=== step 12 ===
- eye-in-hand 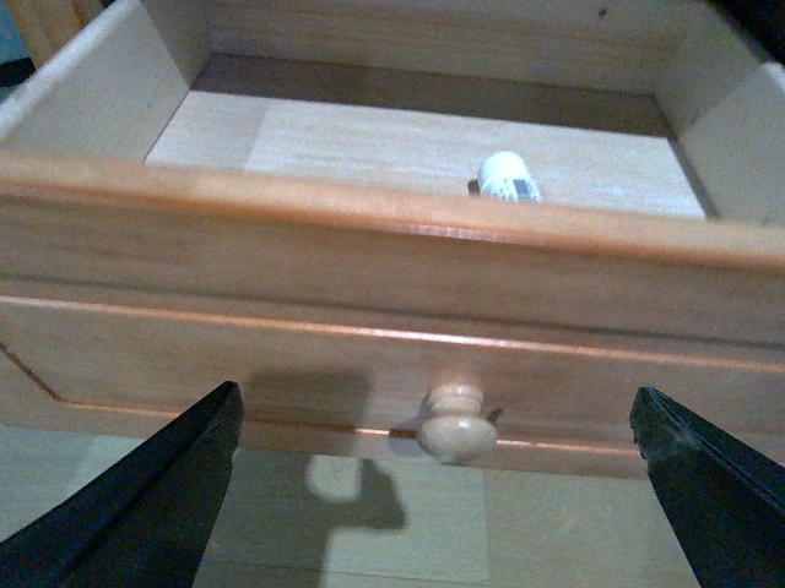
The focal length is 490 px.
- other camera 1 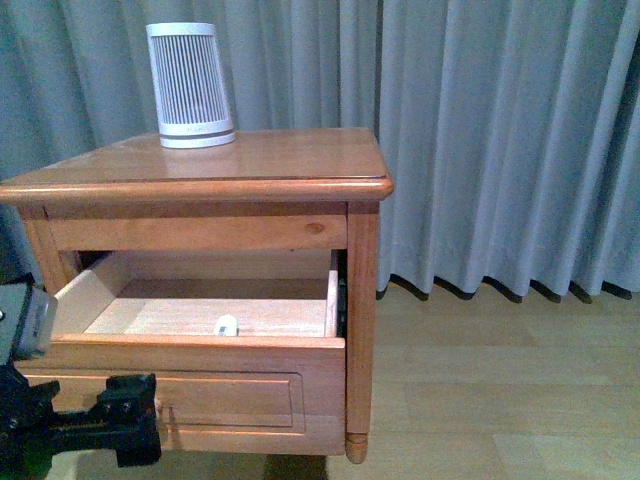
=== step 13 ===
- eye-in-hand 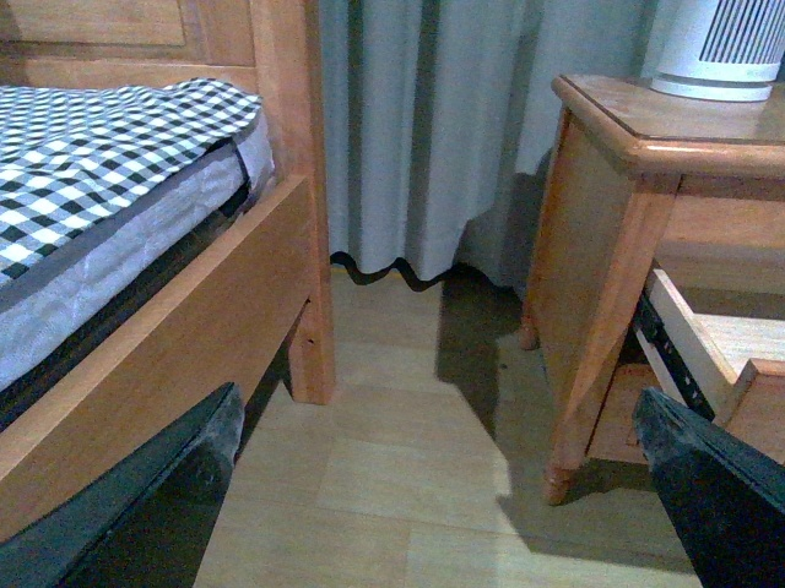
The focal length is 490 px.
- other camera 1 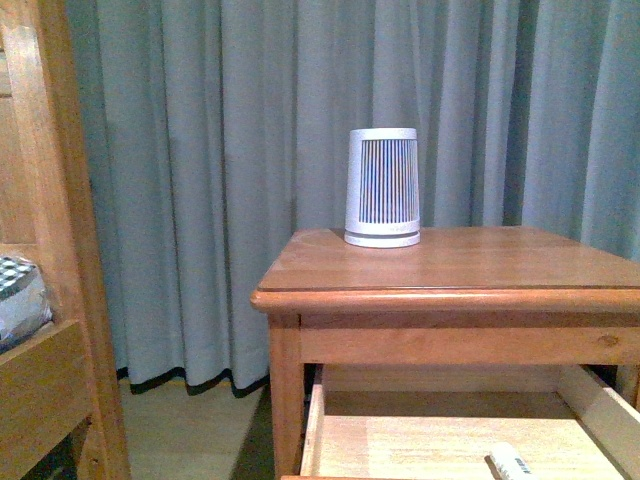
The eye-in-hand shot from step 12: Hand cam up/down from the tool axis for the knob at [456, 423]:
Down.
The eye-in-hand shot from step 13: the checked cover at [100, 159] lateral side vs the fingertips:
Left.
